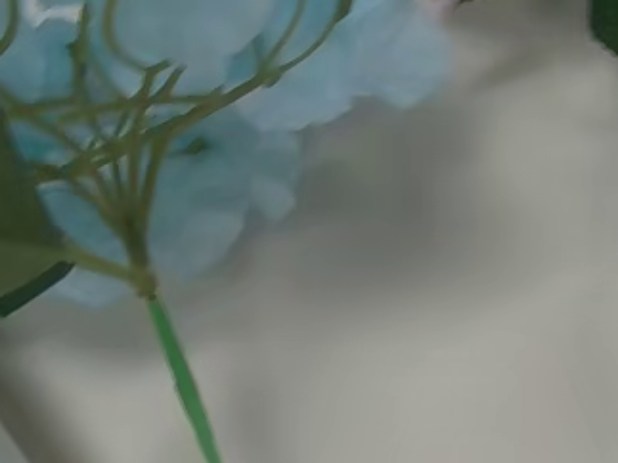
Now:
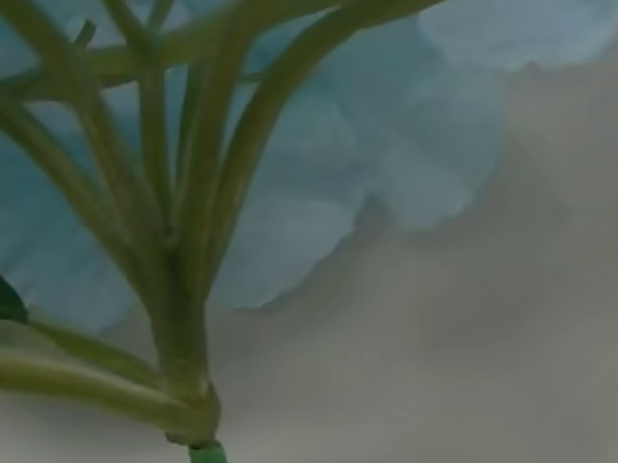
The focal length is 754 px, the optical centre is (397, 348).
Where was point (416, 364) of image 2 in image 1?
[290, 300]
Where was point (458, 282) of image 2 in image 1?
[307, 251]
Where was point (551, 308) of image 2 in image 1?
[365, 259]
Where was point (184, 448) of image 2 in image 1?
[167, 362]
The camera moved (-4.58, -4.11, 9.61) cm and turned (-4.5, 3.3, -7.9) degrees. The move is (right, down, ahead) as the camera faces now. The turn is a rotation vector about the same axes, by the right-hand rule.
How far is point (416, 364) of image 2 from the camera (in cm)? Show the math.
Same point in image 1: (290, 300)
Lens distortion: small
Corrected for the turn = (290, 300) rotated by (4.5, -3.3, 7.9) degrees = (256, 222)
Parallax in x = 256 − 416 = -160 px
Pixels from centre = 256 − 397 = -141 px
Depth = (focal length × move right − pixels from centre × move ahead) / parallax = (754 × (-4.58) − (-141) × 9.61) / (-160) = (-3453.32 − (-1355.01)) / (-160) = -2098.31 / (-160) = 13.1 cm
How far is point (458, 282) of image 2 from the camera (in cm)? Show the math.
Same point in image 1: (307, 251)
Lens distortion: small
Corrected for the turn = (307, 251) rotated by (4.5, -3.3, 7.9) degrees = (280, 174)
Parallax in x = 280 − 458 = -178 px
Pixels from centre = 280 − 397 = -117 px
Depth = (focal length × move right − pixels from centre × move ahead) / parallax = (754 × (-4.58) − (-117) × 9.61) / (-178) = (-3453.32 − (-1124.37)) / (-178) = -2328.95 / (-178) = 13.1 cm
